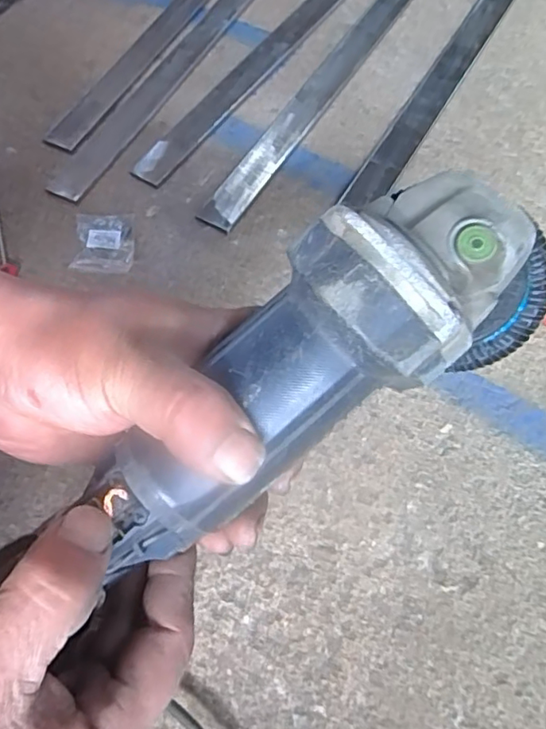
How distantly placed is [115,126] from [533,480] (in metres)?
0.559

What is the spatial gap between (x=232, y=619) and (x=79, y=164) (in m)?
0.477

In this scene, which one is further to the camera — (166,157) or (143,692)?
(166,157)

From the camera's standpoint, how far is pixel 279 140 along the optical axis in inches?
24.45

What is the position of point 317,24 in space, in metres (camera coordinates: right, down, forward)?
(0.058, -0.447, 0.712)

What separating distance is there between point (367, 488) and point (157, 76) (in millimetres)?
529

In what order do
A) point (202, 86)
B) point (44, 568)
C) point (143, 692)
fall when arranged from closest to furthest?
point (44, 568) → point (143, 692) → point (202, 86)

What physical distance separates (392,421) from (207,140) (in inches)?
14.72

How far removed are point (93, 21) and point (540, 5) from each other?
0.603 meters

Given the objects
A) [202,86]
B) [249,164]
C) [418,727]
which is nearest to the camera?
[418,727]

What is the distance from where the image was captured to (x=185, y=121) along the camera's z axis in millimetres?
631

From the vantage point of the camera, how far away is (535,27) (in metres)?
0.717

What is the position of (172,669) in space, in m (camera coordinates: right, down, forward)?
(-0.035, 0.106, 0.212)

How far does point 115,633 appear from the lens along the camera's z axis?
0.232m

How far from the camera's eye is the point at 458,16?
725 millimetres

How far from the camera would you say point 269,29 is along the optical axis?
71.3 centimetres

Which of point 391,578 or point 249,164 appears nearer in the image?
point 391,578

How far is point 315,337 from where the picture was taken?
0.673ft

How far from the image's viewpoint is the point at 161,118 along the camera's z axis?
2.102ft

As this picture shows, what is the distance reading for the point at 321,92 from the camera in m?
0.648

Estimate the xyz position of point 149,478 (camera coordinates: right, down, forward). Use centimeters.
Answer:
(-4.4, 4.0, 20.9)

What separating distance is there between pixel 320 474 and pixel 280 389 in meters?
0.275

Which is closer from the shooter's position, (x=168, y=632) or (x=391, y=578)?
(x=168, y=632)
